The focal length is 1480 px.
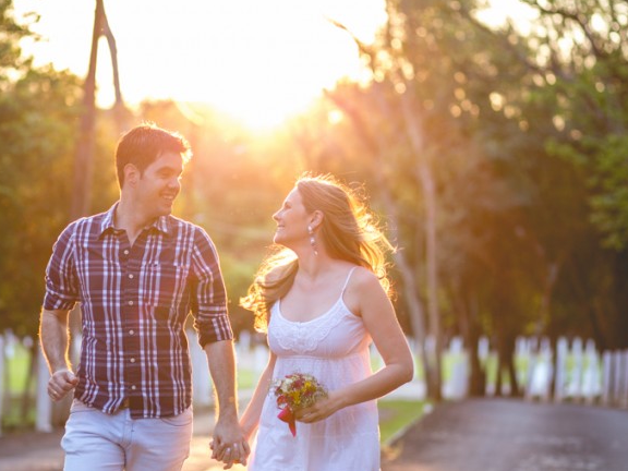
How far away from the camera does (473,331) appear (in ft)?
166

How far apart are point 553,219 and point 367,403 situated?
3957cm

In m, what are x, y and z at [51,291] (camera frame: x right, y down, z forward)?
(-1.10, 0.23, 6.14)

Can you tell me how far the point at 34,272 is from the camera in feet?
85.4

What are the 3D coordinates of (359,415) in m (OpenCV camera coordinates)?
(0.18, 0.73, 5.98)

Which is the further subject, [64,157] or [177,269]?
[64,157]

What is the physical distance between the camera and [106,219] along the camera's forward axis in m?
6.10

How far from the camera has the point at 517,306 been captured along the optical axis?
2072 inches

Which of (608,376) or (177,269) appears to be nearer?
(177,269)

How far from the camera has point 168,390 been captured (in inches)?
232

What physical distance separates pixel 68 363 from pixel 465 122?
37.6m

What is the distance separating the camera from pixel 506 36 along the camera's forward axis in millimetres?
37451

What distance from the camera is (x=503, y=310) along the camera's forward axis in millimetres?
49192

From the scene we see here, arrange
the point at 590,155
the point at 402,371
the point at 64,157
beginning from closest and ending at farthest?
the point at 402,371, the point at 64,157, the point at 590,155

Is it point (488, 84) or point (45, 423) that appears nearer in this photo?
point (45, 423)

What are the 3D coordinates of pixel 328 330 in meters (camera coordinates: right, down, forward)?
(0.06, 0.39, 6.07)

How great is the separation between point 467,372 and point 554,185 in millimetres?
8538

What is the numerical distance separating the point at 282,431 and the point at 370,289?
69 cm

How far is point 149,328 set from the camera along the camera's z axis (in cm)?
590

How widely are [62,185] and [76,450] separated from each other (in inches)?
830

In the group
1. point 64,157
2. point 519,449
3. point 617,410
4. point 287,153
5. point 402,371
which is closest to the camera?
point 402,371

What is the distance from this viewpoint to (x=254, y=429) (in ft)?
20.9

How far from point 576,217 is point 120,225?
39173 millimetres
